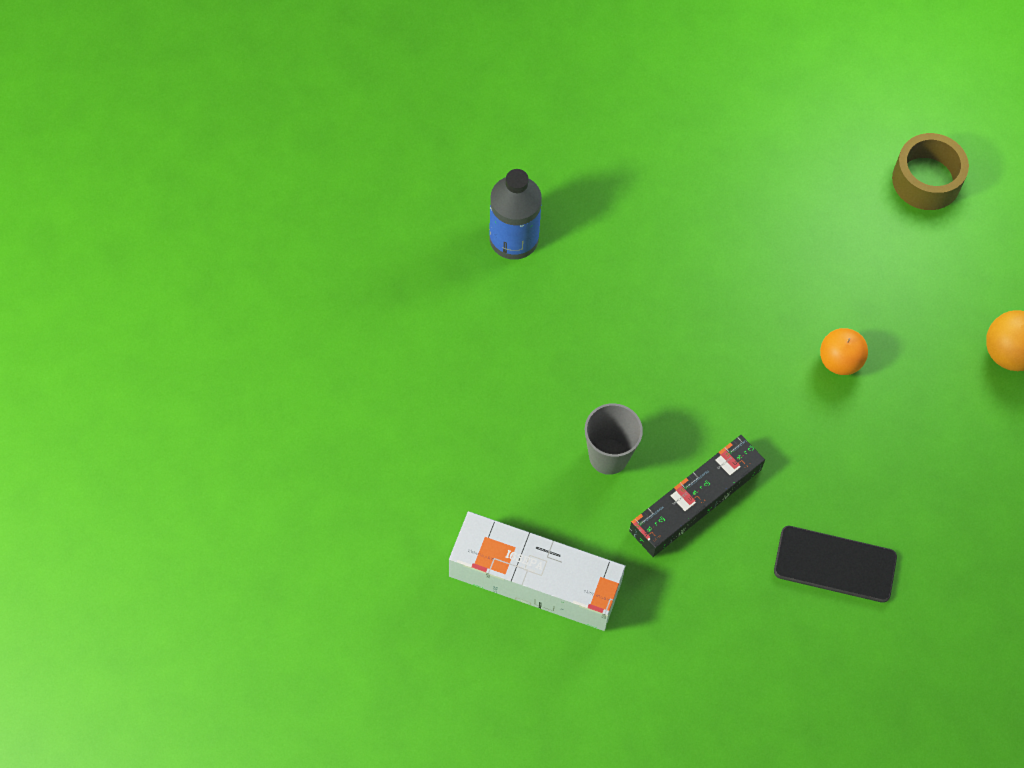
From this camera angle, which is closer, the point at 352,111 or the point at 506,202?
the point at 506,202

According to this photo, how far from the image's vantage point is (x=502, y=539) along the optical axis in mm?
2427

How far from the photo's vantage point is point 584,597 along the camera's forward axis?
2.397 meters

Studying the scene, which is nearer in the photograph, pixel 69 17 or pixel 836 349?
pixel 836 349

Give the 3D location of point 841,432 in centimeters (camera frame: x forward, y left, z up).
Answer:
(257.3, -44.0, -6.5)

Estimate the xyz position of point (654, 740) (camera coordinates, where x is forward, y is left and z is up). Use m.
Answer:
(2.389, -0.177, -0.442)

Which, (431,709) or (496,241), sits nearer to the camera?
(431,709)

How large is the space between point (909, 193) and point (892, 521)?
48.8 centimetres

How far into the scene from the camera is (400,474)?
2532 mm

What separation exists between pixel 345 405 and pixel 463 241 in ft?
0.972

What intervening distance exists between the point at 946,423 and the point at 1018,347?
0.138 metres

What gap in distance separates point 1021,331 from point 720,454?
43.8cm

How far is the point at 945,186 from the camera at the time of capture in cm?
268.4

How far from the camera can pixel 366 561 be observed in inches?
97.60

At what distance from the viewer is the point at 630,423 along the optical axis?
98.46 inches

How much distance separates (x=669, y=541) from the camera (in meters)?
2.486

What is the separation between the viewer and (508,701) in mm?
2405

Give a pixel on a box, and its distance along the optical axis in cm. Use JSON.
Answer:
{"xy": [696, 495], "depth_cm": 248.9}
